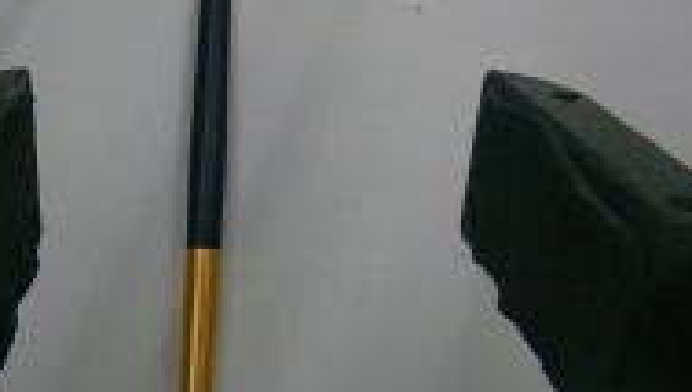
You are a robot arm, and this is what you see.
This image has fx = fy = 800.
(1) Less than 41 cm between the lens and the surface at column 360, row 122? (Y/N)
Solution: Y
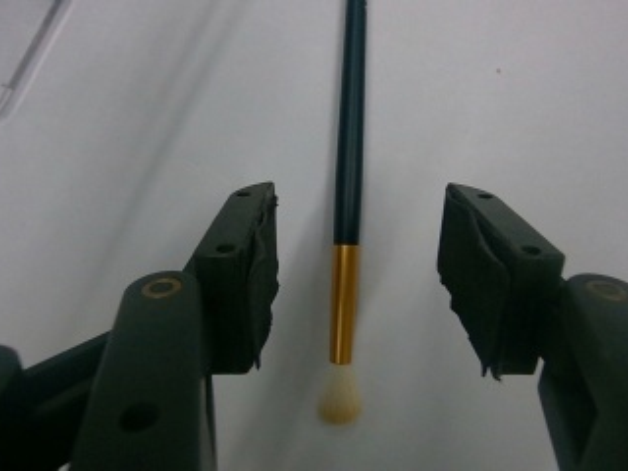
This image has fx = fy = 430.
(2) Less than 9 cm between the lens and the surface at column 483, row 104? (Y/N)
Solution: N
